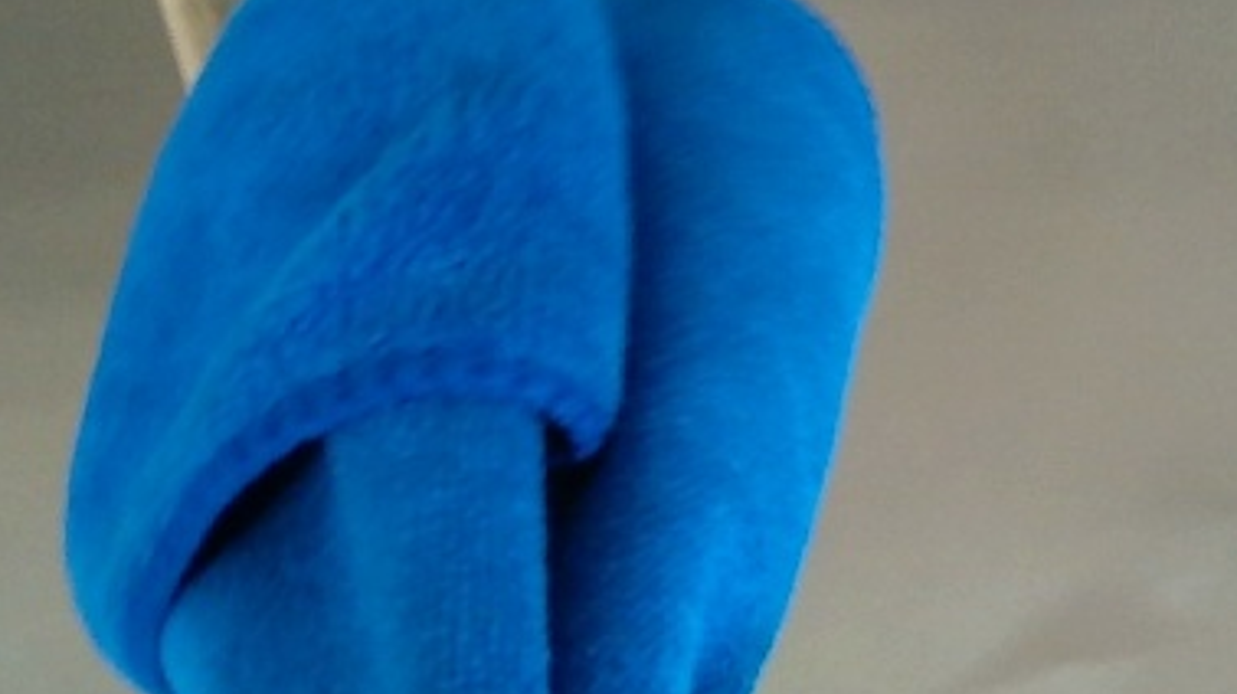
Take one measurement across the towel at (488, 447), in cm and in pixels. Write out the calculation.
Physical size ≈ 8.3 cm
Edges: (112, 299), (801, 571)
Size in the image = √((801 - 112)² + (571 - 299)²) = 741 px
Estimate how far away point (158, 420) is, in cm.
12.7
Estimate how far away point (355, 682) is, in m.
0.10
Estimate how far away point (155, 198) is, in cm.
15.0
